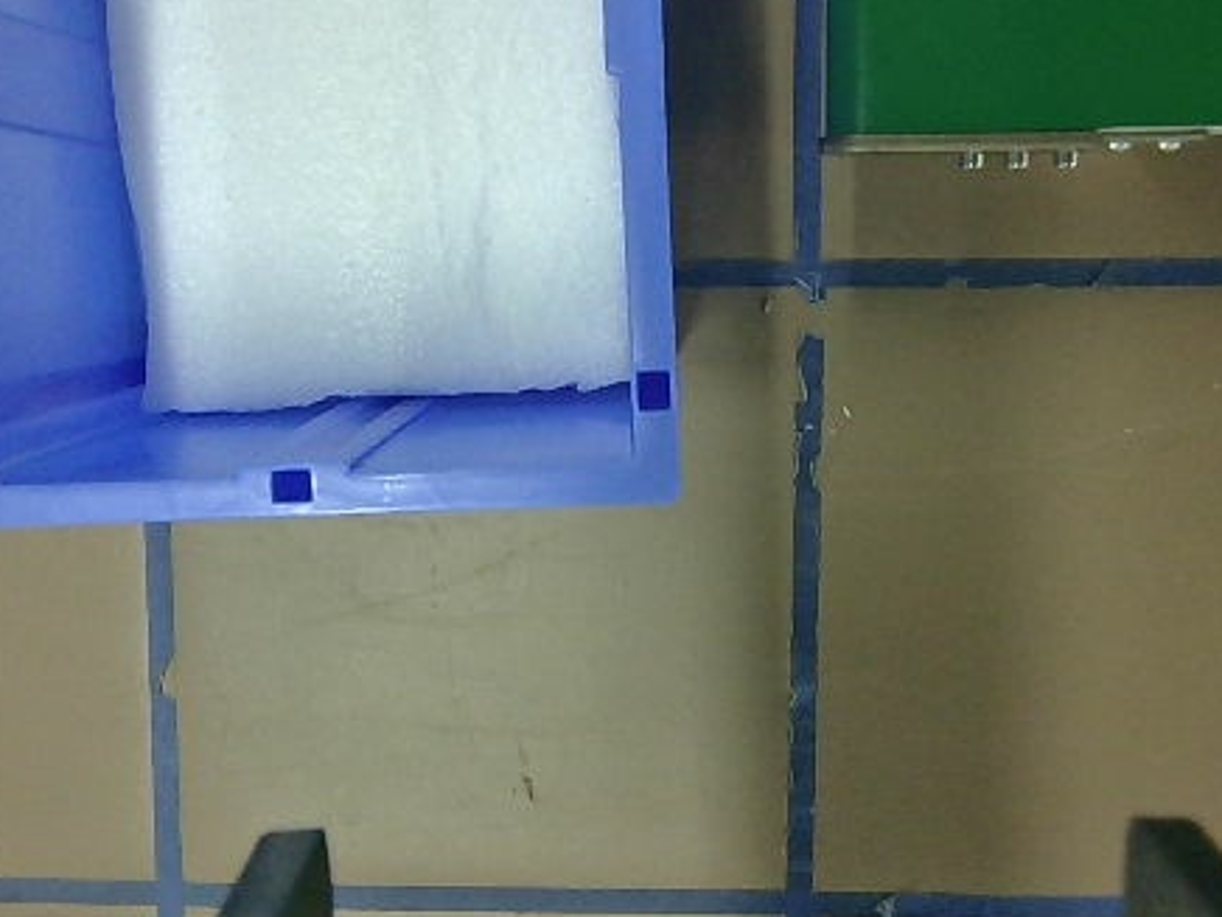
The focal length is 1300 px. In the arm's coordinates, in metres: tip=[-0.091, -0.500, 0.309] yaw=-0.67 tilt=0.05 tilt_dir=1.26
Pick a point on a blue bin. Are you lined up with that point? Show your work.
Blue bin: pixel (7, 203)
Where the gripper would land: (672, 490)
Offset right in the image: about -0.188 m
Offset up in the image: about 0.100 m
Image right, in the arm's axes = (cos(yaw), sin(yaw)) = (cos(-0.67), sin(-0.67)) = (0.784, -0.621)
Image up, in the arm's axes = (-sin(yaw), cos(yaw)) = (0.621, 0.784)
Move = offset right * image right + offset up * image up = -0.188 * (0.784, -0.621) + 0.100 * (0.621, 0.784) = (-0.085, 0.195) m
New position = tip + move = (-0.091, -0.500) + (-0.085, 0.195) = (-0.176, -0.305) m
Distance to move = sqrt((-0.085)^2 + 0.195^2) = 0.213 m
Lined up (within 0.02 m)? 0.213 >= 0.02, so no
